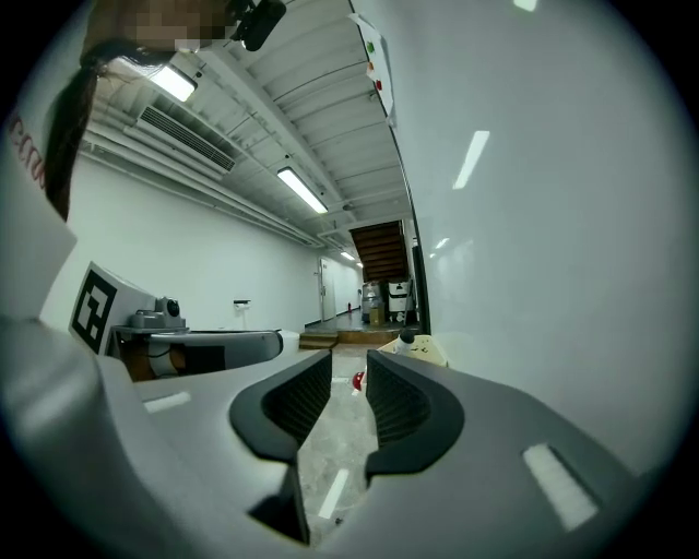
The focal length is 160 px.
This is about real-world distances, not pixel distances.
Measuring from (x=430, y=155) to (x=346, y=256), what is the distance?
12.703 ft

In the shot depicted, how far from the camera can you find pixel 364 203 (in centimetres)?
293.4

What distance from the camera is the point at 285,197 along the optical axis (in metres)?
2.458

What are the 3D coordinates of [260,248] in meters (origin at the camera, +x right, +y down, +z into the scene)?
(-1.604, -0.481, 2.684)

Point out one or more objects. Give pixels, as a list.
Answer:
- box (424, 349)

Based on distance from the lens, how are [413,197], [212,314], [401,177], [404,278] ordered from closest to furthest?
1. [413,197]
2. [212,314]
3. [401,177]
4. [404,278]

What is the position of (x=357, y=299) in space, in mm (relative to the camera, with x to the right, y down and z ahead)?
(162, 617, 4175)

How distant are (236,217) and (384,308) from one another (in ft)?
11.065

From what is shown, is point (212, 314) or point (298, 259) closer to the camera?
point (212, 314)

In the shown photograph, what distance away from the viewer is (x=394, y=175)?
2.194m

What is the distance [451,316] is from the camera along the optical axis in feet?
0.522

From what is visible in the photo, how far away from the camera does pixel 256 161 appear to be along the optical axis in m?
1.590

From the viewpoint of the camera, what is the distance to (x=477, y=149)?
0.201ft

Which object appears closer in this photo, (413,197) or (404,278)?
(413,197)

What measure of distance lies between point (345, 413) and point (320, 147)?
2767mm

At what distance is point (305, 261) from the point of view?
379.7 cm

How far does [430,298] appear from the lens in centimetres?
25.4

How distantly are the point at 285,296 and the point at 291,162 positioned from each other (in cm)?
235.0
